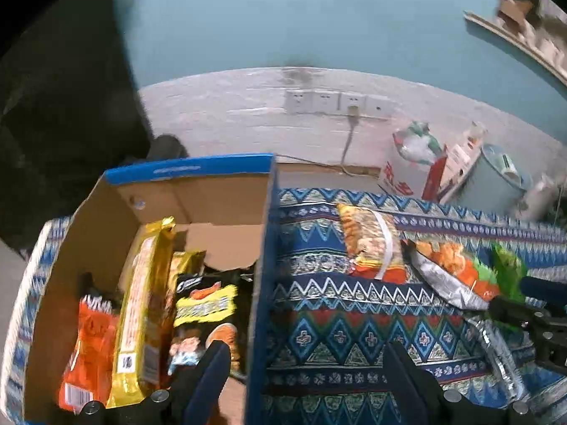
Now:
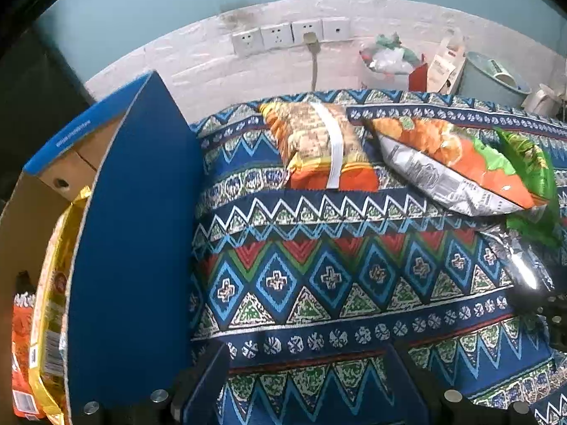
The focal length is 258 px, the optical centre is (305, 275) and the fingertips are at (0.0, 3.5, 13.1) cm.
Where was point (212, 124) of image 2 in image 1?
[289, 199]
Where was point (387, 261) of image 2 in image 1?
[404, 333]
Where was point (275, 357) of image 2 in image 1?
[337, 386]
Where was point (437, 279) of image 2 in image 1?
[433, 347]
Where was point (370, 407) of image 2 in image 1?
[385, 423]
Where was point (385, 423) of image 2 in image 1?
out of view
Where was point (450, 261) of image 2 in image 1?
[443, 337]
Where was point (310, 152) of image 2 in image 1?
[372, 255]
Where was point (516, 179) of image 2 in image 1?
[496, 287]
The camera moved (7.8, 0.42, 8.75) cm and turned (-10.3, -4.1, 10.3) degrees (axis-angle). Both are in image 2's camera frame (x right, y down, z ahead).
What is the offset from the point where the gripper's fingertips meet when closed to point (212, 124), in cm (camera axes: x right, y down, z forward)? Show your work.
Same point in image 1: (289, 199)
Lens distortion: too large to triangulate
Estimated depth ≈ 23.1 cm
Right of the camera ≈ -10.0 cm
Down from the camera ≈ -16.4 cm
From the fingertips = (right, down, depth) - fingertips = (-10.0, -16.4, 23.1) - (0.0, 3.5, 13.1) = (-10.0, -19.9, 10.0) cm
Between the fingers? no
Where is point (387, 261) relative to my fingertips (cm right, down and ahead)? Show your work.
Same point in image 1: (404, 333)
Lens distortion: too large to triangulate
Estimated depth ≈ 18.3 cm
Right of the camera ≈ 6.0 cm
Down from the camera ≈ -1.0 cm
From the fingertips = (right, down, depth) - fingertips = (6.0, -1.0, 18.3) - (0.0, 3.5, 13.1) = (6.0, -4.5, 5.2) cm
Between the fingers? no
